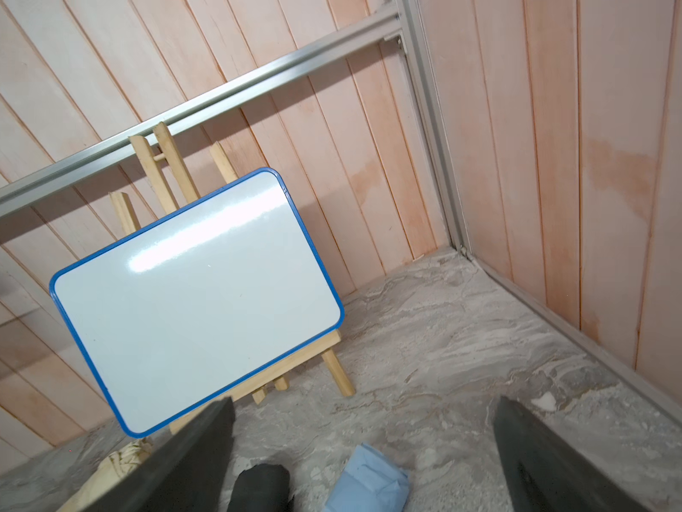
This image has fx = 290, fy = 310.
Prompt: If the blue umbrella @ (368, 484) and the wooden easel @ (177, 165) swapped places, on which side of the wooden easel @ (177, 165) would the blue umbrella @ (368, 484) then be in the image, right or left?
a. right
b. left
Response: b

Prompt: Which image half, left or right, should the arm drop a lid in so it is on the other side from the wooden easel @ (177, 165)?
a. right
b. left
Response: a

